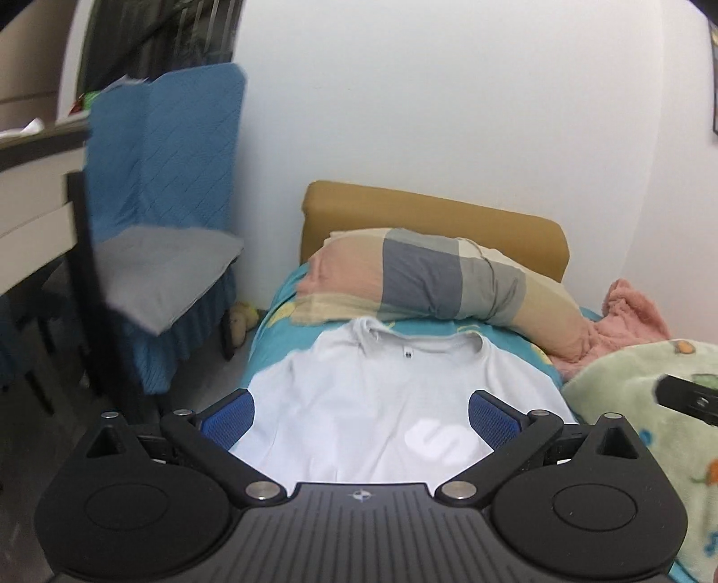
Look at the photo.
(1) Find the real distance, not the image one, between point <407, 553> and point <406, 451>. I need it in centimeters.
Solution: 32.2
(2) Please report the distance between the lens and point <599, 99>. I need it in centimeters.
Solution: 72.0
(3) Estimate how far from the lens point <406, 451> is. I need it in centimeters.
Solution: 34.3
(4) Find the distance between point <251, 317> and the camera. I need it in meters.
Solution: 1.096
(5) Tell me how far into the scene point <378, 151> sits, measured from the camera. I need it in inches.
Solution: 34.9
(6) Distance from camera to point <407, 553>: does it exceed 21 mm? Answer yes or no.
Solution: yes
